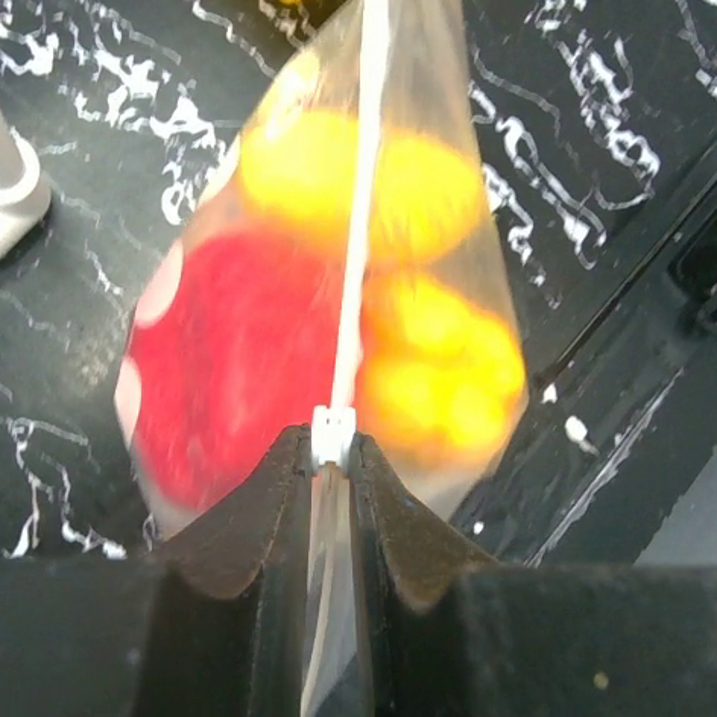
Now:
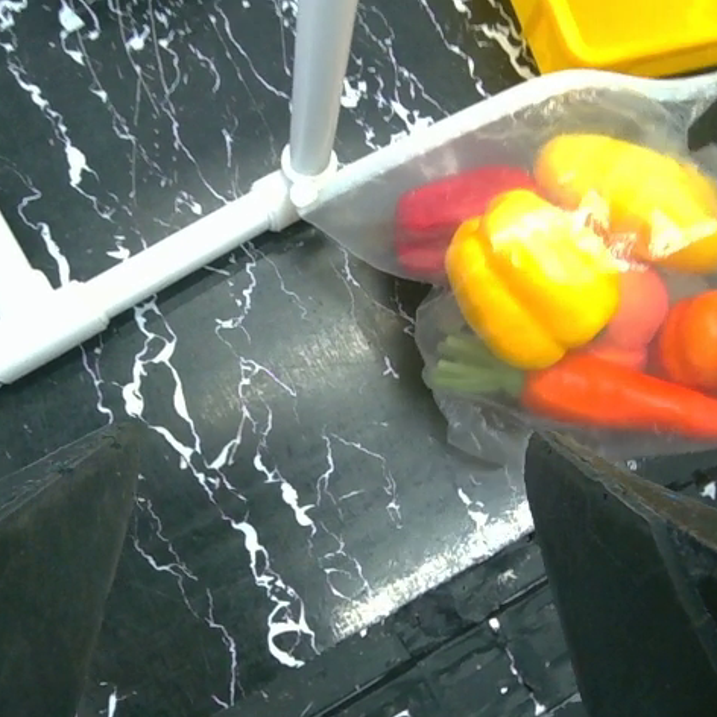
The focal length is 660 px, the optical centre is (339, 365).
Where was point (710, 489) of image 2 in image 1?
[550, 393]
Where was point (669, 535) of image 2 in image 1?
on the gripper
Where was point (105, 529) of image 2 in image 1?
on the gripper
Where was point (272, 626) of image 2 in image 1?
hidden
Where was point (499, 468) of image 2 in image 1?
hidden
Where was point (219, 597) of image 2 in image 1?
hidden
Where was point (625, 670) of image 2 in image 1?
on the gripper
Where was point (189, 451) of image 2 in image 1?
out of view
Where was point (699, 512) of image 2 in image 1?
on the gripper
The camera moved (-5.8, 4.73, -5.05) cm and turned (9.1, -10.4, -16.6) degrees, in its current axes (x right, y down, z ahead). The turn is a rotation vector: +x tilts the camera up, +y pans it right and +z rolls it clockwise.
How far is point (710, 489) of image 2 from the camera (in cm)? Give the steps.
Match in image 1: (550, 393)
Lens distortion: small
Corrected for the turn = (550, 393) rotated by (-9.1, 10.4, 16.6) degrees = (663, 590)
Parallax in y = 590 − 489 = 101 px
Pixels from centre = 590 − 365 = 225 px
Depth = (focal length × move down − pixels from centre × move ahead) / parallax = (660 × 4.73 − 225 × (-5.05)) / 101 = (3121.8 − (-1136.25)) / 101 = 4258.05 / 101 = 42.2 cm
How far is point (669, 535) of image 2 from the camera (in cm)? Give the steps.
Match in image 1: it moves with the camera, so can't triangulate
Depth by eye ≈ 8.7 cm
